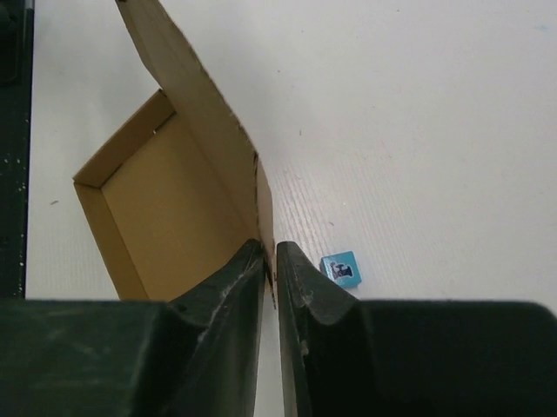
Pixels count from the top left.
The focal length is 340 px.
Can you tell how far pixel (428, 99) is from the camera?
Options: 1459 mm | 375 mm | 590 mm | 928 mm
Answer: 375 mm
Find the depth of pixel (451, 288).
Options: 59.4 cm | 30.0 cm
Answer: 30.0 cm
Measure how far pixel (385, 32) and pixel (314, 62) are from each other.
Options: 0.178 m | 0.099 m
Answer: 0.099 m
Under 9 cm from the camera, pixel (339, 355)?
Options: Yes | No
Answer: Yes
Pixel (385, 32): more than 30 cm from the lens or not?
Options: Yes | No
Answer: Yes
